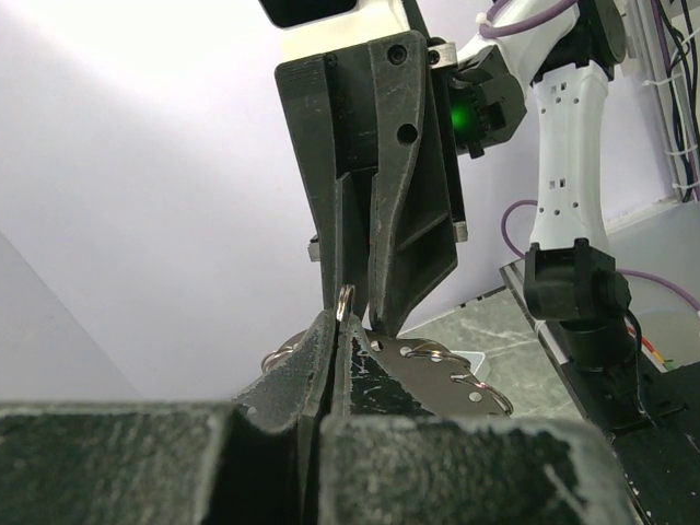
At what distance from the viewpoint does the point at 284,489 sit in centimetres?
5.1

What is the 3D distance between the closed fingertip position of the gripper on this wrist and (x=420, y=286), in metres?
0.054

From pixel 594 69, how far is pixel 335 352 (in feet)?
1.529

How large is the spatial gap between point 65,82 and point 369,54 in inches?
26.90

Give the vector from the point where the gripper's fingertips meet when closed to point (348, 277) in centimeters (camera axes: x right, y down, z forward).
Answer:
(0.2, -1.3, 2.3)

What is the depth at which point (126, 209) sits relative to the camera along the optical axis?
0.769 metres

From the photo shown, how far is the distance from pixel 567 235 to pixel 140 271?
0.675 meters

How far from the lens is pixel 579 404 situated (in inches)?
18.86

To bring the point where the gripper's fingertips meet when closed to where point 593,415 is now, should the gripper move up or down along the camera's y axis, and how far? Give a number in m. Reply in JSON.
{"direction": "down", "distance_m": 0.132}

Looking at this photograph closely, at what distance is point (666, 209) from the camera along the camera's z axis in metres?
0.693

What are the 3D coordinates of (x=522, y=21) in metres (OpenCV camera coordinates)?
(0.140, -0.196, 0.379)

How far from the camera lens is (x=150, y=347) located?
0.873m

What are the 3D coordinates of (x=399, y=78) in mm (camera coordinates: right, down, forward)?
(19, -71, 183)

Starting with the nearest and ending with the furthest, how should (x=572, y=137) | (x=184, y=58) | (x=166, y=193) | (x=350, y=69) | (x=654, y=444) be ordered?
(x=350, y=69) → (x=654, y=444) → (x=572, y=137) → (x=184, y=58) → (x=166, y=193)

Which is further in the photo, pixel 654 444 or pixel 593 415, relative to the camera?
pixel 593 415

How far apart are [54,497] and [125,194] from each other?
813 millimetres

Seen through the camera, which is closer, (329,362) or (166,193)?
(329,362)

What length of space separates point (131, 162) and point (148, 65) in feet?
0.487

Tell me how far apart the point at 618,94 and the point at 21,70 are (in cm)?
86.4

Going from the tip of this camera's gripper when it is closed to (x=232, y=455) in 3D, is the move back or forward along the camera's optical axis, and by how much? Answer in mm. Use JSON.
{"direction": "back", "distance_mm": 112}

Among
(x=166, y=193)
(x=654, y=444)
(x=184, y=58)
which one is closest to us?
(x=654, y=444)

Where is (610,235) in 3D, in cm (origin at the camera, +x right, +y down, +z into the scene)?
(39.6, -4.1, 70.4)

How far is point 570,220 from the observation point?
1.458ft

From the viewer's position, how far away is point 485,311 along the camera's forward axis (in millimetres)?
705

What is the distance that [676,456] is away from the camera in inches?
15.09

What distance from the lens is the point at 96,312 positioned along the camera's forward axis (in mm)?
849

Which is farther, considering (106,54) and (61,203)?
(61,203)
